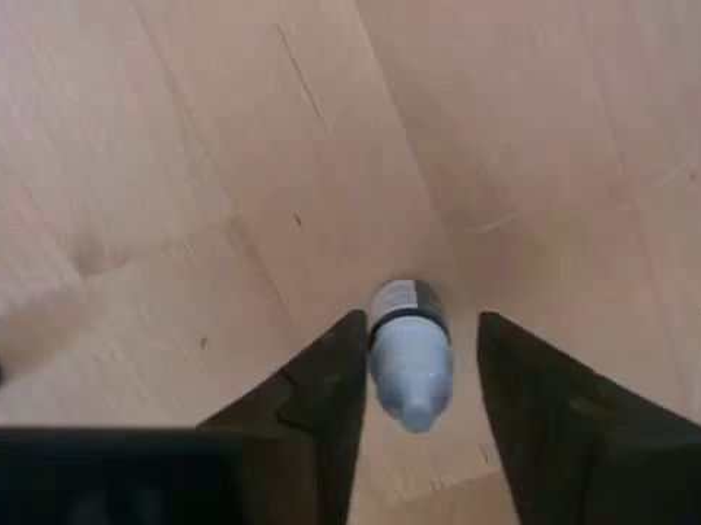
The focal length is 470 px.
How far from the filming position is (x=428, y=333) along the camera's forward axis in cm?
9.6

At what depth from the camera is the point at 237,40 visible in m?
0.114

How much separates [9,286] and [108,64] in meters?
0.068

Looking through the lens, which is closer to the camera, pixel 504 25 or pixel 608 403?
pixel 608 403

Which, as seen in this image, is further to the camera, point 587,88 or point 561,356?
point 587,88

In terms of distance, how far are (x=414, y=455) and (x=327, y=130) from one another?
9.7 centimetres

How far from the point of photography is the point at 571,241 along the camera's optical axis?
0.120 m

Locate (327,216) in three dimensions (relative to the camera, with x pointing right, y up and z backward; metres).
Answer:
(-0.006, 0.012, -0.124)

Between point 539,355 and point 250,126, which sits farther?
point 250,126

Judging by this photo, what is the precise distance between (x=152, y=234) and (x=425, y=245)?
72mm

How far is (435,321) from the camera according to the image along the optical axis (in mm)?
103

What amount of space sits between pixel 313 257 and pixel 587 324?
7.7cm

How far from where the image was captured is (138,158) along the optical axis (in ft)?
0.405

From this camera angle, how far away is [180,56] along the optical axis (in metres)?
0.116

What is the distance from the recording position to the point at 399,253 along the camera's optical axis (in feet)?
0.409

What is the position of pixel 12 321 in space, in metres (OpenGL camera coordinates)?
(-0.095, -0.017, -0.140)

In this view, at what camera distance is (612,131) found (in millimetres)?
112
